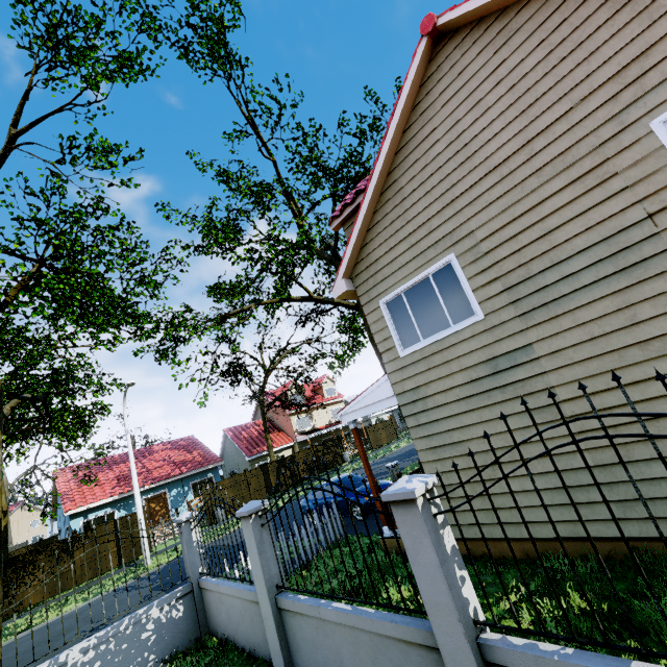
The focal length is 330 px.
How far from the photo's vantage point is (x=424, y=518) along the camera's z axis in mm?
3100

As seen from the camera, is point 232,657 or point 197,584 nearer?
point 232,657

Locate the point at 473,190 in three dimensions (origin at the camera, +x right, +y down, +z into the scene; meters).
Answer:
(2.56, -2.62, 6.10)

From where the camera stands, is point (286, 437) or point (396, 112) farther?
point (286, 437)

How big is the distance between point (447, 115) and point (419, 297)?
11.5 feet

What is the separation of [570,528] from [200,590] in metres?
7.38

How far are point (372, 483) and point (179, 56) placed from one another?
22.5 meters

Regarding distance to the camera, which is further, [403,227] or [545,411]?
[403,227]

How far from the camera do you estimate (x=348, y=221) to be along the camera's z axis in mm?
8914

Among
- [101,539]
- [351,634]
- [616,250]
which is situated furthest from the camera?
[101,539]

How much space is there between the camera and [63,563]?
1723cm

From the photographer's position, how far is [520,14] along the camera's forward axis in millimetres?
5441

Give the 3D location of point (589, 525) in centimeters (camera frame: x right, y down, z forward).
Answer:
(390, 293, 508)

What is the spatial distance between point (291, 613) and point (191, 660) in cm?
316

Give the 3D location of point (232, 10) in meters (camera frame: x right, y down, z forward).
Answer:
(-4.81, -15.42, 15.95)

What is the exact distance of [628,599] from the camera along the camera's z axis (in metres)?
4.09

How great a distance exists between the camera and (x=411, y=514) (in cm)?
318

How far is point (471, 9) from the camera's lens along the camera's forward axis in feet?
18.8

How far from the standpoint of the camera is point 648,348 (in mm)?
4527

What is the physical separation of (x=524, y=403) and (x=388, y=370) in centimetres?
507

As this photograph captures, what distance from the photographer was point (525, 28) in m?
5.40

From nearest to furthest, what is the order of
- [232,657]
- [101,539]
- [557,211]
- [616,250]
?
[616,250]
[557,211]
[232,657]
[101,539]

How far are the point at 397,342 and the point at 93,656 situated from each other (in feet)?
26.7
